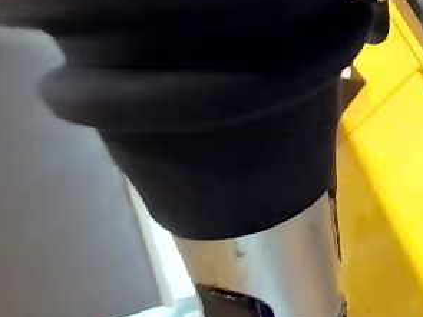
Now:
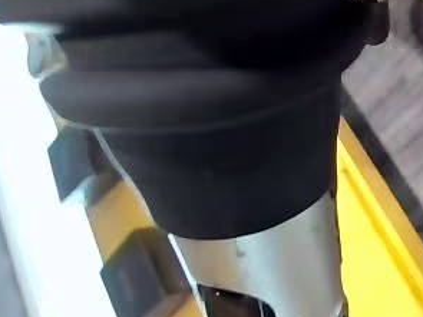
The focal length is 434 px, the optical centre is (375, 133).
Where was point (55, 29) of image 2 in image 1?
on the gripper
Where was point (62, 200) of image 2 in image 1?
hidden
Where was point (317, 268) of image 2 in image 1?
on the gripper
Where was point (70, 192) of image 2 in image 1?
hidden
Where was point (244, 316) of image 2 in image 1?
on the gripper
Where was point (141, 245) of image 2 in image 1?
hidden
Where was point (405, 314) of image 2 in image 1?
out of view
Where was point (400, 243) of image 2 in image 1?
out of view
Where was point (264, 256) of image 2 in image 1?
on the gripper
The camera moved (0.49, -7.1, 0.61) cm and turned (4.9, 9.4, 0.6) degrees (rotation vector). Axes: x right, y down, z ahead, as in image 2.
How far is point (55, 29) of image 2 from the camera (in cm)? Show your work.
Same point in image 1: it moves with the camera, so can't triangulate
Depth by eye ≈ 4.8 cm
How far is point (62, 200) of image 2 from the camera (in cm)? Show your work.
Same point in image 1: hidden, so can't triangulate
Depth by eye ≈ 61.8 cm
